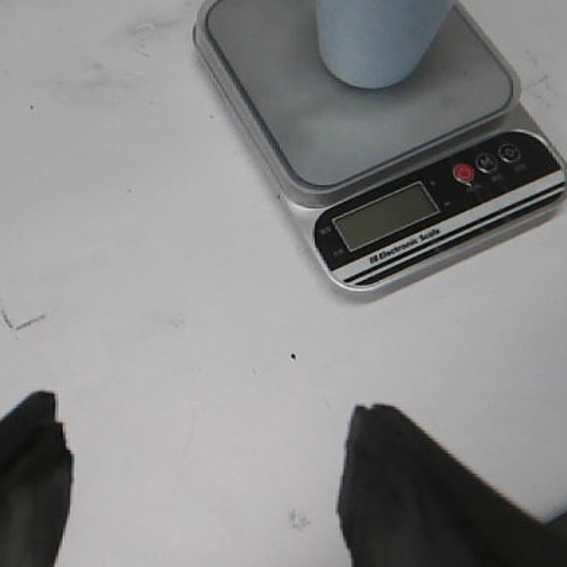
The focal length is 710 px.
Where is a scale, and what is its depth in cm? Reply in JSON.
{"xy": [416, 172], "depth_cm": 39.0}
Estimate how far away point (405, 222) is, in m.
0.380
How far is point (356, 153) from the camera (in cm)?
38.1
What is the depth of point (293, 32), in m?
0.409
